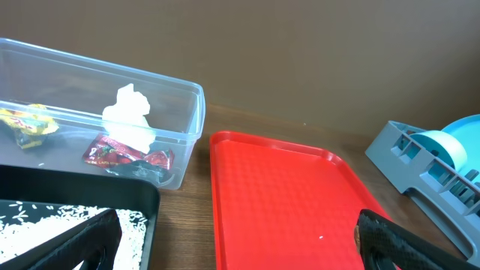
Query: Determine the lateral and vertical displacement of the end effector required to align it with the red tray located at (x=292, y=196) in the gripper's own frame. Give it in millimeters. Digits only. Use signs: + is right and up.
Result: (+86, -191)
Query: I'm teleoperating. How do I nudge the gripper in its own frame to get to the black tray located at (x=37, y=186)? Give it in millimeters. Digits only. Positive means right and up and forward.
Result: (-212, -87, +132)
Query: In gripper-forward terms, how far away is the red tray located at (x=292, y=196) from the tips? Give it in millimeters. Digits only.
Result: 242
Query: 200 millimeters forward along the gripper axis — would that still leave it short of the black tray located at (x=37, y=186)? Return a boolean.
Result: false
